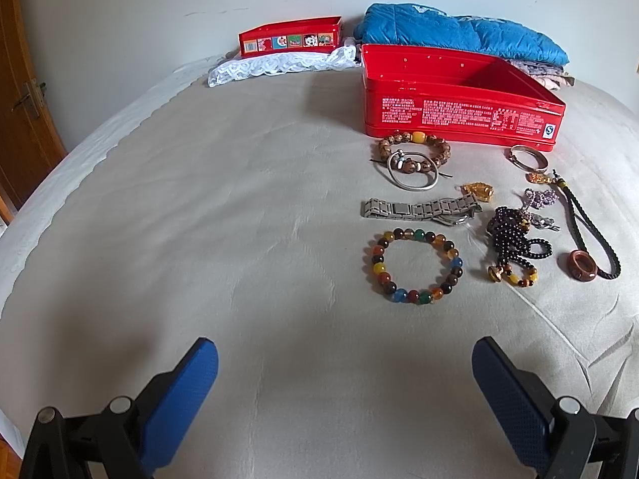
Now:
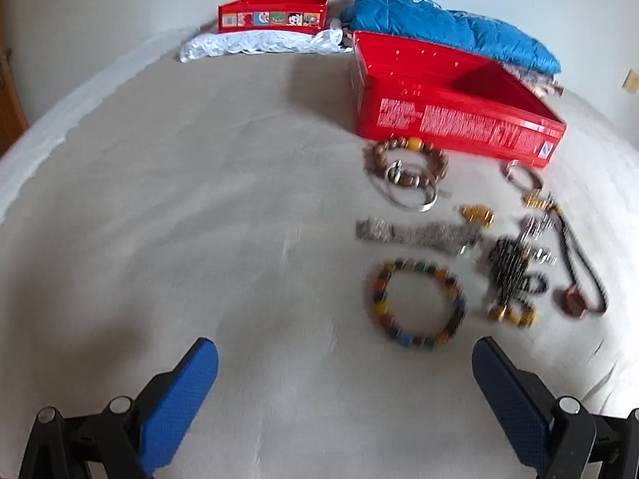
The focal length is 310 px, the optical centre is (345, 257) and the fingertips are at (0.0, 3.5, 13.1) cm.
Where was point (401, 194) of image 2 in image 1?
[403, 178]
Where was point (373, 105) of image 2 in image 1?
[376, 105]
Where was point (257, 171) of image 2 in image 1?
[274, 169]
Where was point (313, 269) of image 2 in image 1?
[319, 241]
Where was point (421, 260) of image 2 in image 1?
[419, 229]
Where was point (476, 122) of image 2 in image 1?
[475, 110]
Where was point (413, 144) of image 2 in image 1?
[417, 137]
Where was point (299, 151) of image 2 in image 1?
[312, 151]
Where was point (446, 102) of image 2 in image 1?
[444, 95]
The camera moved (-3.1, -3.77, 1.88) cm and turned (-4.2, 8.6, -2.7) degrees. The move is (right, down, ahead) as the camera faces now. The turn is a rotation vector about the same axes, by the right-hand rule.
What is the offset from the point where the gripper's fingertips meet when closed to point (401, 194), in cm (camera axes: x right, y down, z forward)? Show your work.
Match in image 1: (403, 178)
Lens distortion: small
Without the rotation = (403, 178) rotated by (4.2, -8.6, 2.7) degrees = (361, 157)
Parallax in x = 361 − 401 = -40 px
Pixels from centre = 361 − 345 = 16 px
Depth = (focal length × move right − pixels from centre × move ahead) ÷ parallax = (310 × (-3.1) − 16 × 1.88) ÷ (-40) = (-961 − 30.08) ÷ (-40) = -991.08 ÷ (-40) = 24.8 cm
Right of the camera = (x − centre x) × depth ÷ focal length = (401 − 345) × 24.8 ÷ 310 = 4.5 cm
Down from the camera = (y − centre y) × depth ÷ focal length = (194 − 257) × 24.8 ÷ 310 = -5.0 cm
From the fingertips = (right, down, depth) − fingertips = (4.5, -5.0, 24.8) − (0.0, 3.5, 13.1) = (4.5, -8.5, 11.7) cm
Between the fingers? no
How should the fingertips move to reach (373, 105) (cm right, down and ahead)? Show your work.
Match in image 1: (376, 105)
Lens distortion: noticeable, but triangulation still works here
Without the rotation = (376, 105) rotated by (4.2, -8.6, 2.7) degrees = (338, 77)
Parallax in x = 338 − 373 = -35 px
Pixels from centre = 338 − 345 = -7 px
Depth = (focal length × move right − pixels from centre × move ahead) ÷ parallax = (310 × (-3.1) − (-7) × 1.88) ÷ (-35) = (-961 − (-13.16)) ÷ (-35) = -947.84 ÷ (-35) = 27.1 cm
Right of the camera ≈ 2.7 cm
Down from the camera ≈ -14.5 cm
From the fingertips = (right, down, depth) − fingertips = (2.7, -14.5, 27.1) − (0.0, 3.5, 13.1) = (2.7, -18.0, 14.0) cm
Between the fingers? no
